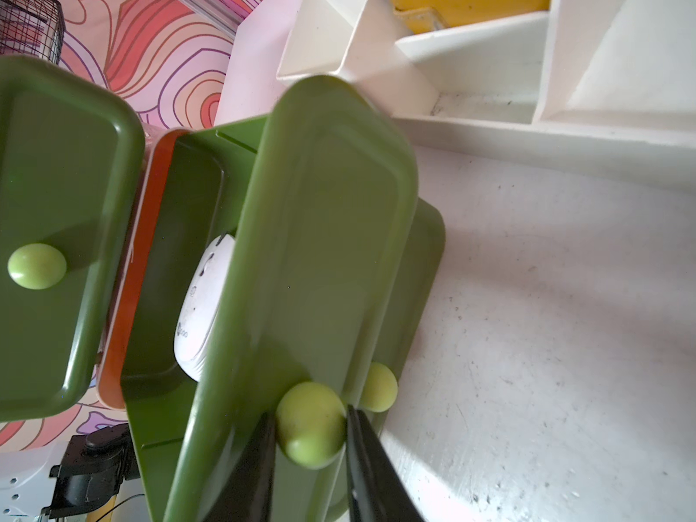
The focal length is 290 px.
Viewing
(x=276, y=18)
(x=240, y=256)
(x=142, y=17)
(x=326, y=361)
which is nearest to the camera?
(x=240, y=256)

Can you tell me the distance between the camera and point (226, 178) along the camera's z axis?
250 millimetres

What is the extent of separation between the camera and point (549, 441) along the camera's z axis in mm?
143

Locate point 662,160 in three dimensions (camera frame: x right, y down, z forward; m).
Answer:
(0.107, -0.032, 0.113)

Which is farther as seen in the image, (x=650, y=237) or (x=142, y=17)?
(x=142, y=17)

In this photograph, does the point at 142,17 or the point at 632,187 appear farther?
the point at 142,17

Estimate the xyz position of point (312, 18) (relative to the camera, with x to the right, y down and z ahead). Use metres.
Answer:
(-0.027, -0.165, 0.212)

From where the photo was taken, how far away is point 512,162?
0.575 ft

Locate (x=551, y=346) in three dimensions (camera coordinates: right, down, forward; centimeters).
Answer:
(9.4, 3.8, 14.9)

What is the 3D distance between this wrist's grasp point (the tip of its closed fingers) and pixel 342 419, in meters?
0.009

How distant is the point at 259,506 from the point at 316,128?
0.094 m

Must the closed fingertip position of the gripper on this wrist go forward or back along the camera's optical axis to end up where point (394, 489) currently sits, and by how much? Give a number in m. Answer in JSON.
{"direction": "back", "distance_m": 0.031}

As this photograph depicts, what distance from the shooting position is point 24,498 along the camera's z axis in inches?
13.17

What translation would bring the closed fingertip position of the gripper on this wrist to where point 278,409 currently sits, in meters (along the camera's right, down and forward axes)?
(-0.014, -0.002, 0.005)

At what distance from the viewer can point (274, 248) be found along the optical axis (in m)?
0.092

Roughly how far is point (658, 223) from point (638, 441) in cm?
8.0

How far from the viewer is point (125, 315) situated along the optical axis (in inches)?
8.06

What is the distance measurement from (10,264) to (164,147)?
113 mm

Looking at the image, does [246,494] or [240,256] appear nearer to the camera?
[246,494]

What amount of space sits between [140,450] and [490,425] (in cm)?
20.8

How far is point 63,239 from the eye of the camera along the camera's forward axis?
0.545 ft

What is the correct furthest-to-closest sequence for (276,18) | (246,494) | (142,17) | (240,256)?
(142,17) → (276,18) → (240,256) → (246,494)

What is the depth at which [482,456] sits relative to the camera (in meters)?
0.160

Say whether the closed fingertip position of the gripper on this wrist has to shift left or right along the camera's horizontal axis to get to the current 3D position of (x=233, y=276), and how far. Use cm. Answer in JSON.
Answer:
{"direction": "left", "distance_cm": 2.6}

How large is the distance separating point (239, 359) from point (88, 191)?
0.545ft

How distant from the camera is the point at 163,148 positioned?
0.197 metres

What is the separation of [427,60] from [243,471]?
196 millimetres
